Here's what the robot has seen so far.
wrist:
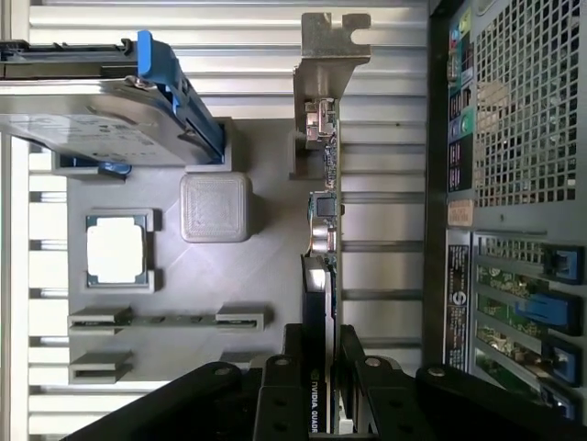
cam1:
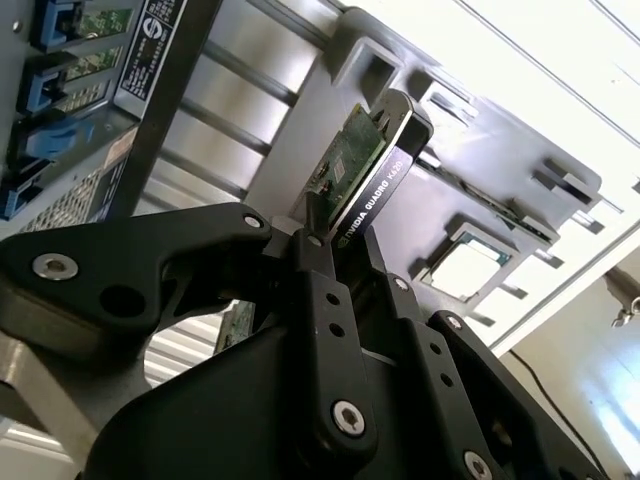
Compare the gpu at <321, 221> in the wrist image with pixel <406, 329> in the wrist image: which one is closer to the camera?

the gpu at <321, 221> in the wrist image

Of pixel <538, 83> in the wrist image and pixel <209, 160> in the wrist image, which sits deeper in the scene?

pixel <209, 160> in the wrist image

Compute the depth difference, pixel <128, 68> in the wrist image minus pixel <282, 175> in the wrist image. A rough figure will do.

about -15 centimeters

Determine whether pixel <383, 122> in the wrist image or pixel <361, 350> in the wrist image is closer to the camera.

pixel <361, 350> in the wrist image

